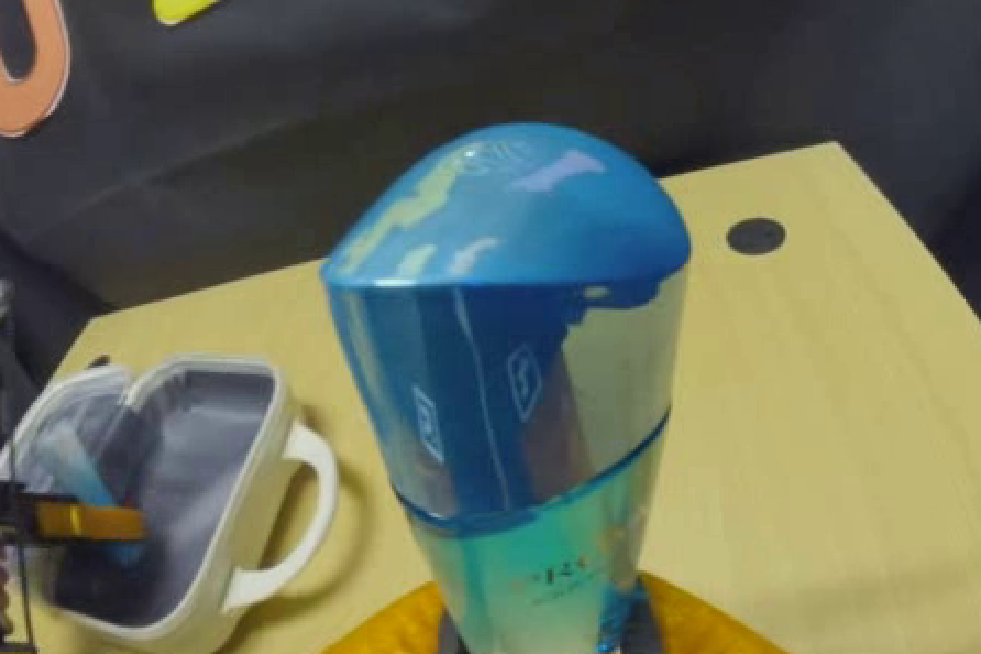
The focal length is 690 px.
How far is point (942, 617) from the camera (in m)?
0.288
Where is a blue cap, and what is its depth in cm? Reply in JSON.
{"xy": [509, 271], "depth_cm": 6.2}
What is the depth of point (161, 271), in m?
0.915
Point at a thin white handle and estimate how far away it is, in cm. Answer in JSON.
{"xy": [254, 580], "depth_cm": 39.6}
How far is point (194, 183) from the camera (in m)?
0.796
